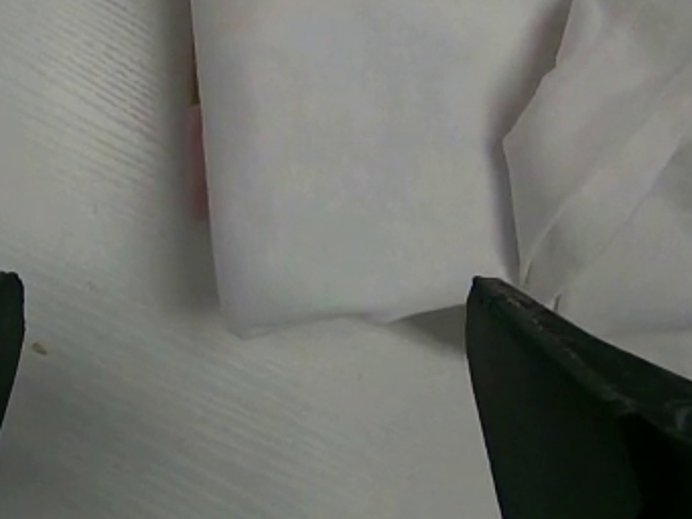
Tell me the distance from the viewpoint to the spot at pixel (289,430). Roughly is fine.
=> About 0.32 m.
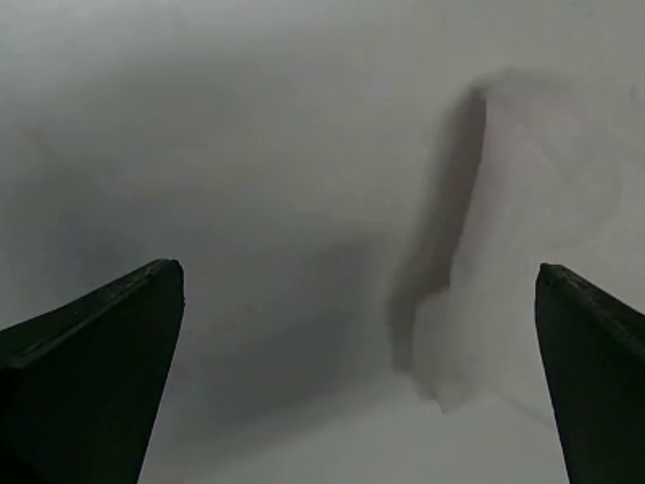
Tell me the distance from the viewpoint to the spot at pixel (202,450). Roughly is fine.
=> About 0.24 m.
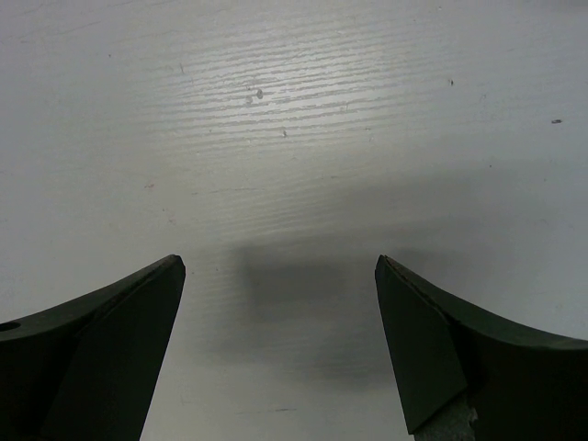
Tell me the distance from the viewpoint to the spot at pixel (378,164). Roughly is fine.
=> About 0.18 m.
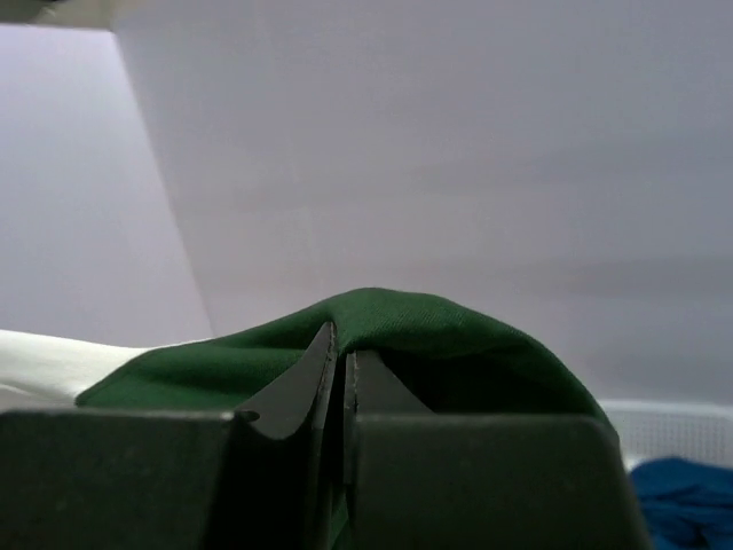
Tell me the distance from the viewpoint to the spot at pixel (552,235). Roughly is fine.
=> About 0.76 m.
